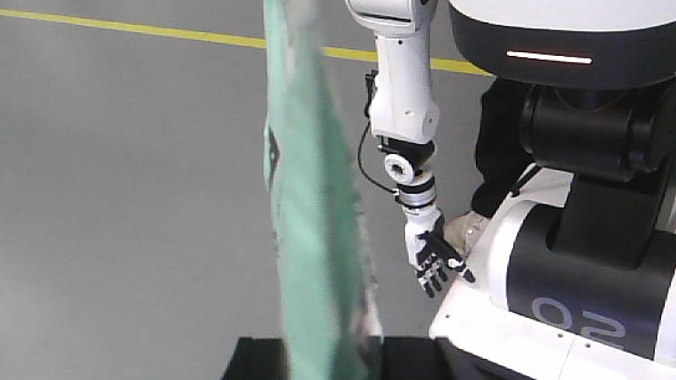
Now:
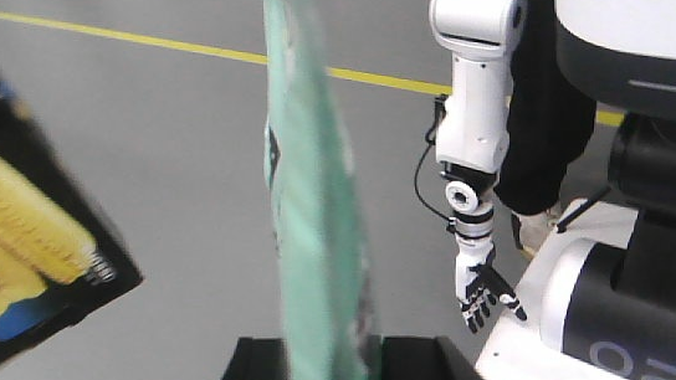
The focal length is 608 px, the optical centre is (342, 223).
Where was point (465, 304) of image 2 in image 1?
[419, 271]
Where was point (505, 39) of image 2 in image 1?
[414, 15]
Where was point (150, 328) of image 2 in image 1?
[143, 309]
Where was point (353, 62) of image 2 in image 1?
[335, 37]
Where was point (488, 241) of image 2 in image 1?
[434, 209]
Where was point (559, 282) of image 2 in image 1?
[500, 244]
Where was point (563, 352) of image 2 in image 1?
[509, 310]
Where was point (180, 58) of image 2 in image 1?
[168, 44]
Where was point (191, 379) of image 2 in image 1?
[182, 355]
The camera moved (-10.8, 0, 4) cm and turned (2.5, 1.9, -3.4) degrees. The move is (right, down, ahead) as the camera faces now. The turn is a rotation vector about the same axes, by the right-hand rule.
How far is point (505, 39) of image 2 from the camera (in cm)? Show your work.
In image 1: (414, 15)
Lens distortion: small
Without the rotation = (414, 15) rotated by (-2.5, -1.9, 3.4) degrees = (404, 49)
Disparity in x = 404 - 505 = -101 px
Pixels from centre = 404 - 342 = 62 px
Depth = (focal length * move right - pixels from centre * move ahead) / disparity = (608 * (-10.8) - 62 * 4) / (-101) = (-6566.4 - 248) / (-101) = -6814.4 / (-101) = 67.5 cm
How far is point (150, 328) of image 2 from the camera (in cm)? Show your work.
In image 1: (143, 309)
Lens distortion: small
Without the rotation = (143, 309) rotated by (-2.5, -1.9, 3.4) degrees = (113, 325)
Disparity in x = 113 - 150 = -37 px
Pixels from centre = 113 - 342 = -229 px
Depth = (focal length * move right - pixels from centre * move ahead) / disparity = (608 * (-10.8) - (-229) * 4) / (-37) = (-6566.4 - (-916)) / (-37) = -5650.4 / (-37) = 152.7 cm
